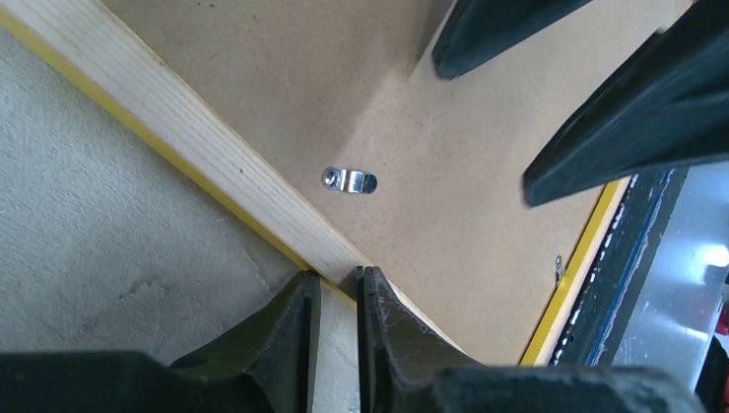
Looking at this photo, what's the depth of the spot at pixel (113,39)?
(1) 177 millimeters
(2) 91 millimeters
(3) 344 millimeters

(2)

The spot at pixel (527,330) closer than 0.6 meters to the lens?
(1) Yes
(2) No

(1)

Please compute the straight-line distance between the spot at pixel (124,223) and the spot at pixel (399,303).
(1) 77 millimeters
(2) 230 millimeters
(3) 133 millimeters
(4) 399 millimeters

(1)

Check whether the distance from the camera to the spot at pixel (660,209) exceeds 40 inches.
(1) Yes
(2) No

(2)

